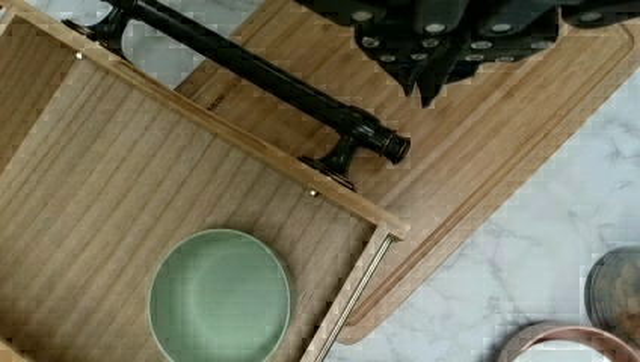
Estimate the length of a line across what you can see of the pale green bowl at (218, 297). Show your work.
True size ≈ 11.7 cm
Edges: (148, 295), (293, 295)
Size in pixels = 293 - 148 = 145 px
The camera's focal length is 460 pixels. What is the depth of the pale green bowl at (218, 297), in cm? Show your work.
Depth = focal length × true size / size in pixels = 460 × 11.7 / 145 = 37.1 cm
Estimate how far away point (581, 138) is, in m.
0.432
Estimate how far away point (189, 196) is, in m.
0.422
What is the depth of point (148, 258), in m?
0.418
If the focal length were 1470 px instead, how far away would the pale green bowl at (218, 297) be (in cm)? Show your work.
Depth = focal length × true size / size in pixels = 1470 × 11.7 / 145 = 118.6 cm
